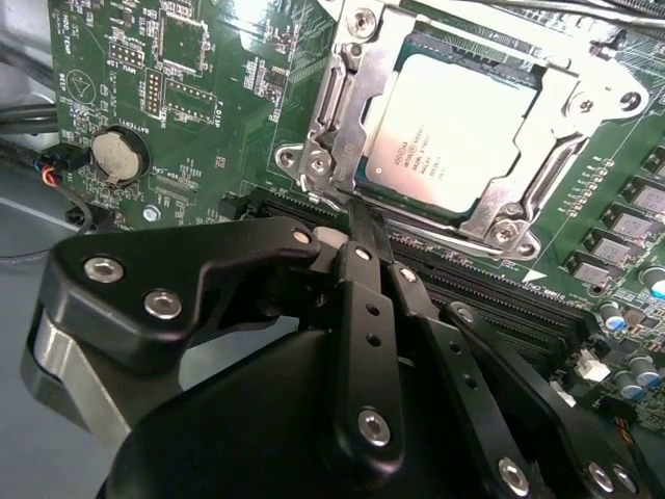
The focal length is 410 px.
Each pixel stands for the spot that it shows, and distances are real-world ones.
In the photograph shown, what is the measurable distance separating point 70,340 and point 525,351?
0.544 ft

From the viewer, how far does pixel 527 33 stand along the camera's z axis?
0.12m

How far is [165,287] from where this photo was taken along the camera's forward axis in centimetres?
7.3

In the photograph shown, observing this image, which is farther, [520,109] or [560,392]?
[560,392]

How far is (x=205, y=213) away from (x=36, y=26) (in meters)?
0.10

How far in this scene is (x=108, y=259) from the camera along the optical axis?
0.239 ft

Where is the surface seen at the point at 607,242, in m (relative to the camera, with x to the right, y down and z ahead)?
(0.094, -0.002, 0.138)

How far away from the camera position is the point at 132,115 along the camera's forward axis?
0.523 ft

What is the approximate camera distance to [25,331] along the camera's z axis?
0.14 meters

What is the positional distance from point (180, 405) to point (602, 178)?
0.14m

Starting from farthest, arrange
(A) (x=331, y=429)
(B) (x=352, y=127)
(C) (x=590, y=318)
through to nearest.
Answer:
(C) (x=590, y=318)
(B) (x=352, y=127)
(A) (x=331, y=429)

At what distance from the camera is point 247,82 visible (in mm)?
143

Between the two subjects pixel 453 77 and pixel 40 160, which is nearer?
pixel 453 77

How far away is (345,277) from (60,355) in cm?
6.1

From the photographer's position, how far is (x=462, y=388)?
0.264 ft

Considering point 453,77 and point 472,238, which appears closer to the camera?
point 453,77

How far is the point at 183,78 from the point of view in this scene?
0.15 metres

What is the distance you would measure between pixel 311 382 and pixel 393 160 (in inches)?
3.41

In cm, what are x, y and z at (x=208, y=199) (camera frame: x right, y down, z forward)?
(-5.1, -2.0, 17.1)

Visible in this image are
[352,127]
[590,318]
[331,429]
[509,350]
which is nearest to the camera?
[331,429]

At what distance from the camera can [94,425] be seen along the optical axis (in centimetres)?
6.6

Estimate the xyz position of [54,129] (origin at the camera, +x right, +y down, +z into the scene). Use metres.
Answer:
(-0.123, -0.052, 0.180)

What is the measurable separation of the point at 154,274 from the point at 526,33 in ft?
0.39
